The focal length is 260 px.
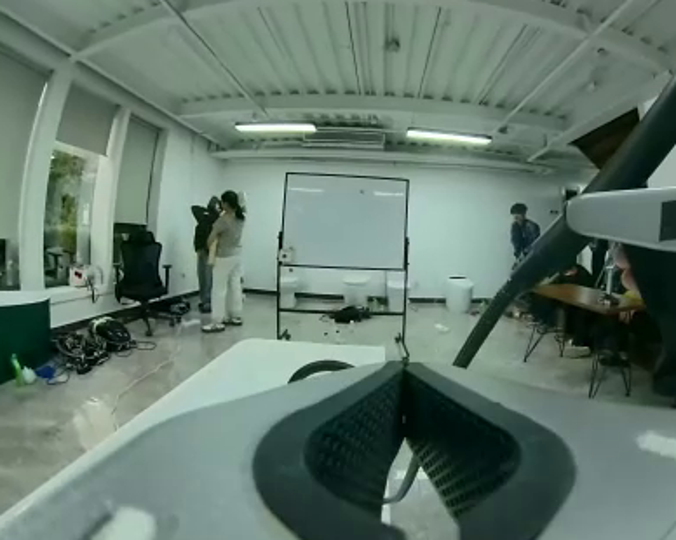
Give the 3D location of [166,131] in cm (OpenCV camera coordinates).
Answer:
(-255.3, -187.4, 330.1)

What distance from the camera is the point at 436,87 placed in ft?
7.682

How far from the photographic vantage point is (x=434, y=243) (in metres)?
4.164

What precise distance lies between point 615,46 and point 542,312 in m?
2.905

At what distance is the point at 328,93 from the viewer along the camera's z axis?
2780mm

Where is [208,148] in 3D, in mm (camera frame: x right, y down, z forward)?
(-2310, -2000, 4198)

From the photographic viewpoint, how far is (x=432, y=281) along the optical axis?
4244 millimetres

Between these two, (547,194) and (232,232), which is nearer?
(232,232)

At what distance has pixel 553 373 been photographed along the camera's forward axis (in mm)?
1697

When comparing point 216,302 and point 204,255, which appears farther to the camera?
point 204,255

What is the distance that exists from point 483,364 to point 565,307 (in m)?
1.345

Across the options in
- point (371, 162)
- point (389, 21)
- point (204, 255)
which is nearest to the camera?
point (389, 21)

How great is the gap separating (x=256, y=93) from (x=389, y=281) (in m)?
3.240

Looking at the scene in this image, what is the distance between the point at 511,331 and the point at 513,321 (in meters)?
0.495

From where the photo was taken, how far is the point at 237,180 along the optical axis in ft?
15.160

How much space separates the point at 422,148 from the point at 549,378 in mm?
3855

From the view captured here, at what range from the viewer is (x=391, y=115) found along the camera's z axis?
3186mm

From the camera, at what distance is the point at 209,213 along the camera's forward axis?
337.5cm

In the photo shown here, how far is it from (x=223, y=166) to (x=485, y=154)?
15.500 ft

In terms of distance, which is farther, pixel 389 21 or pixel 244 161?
pixel 244 161

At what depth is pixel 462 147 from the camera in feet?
12.589

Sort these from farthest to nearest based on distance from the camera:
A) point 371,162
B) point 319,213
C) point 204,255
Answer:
1. point 371,162
2. point 204,255
3. point 319,213

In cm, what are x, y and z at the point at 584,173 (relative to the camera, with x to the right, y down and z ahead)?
(461.2, -178.4, 339.0)
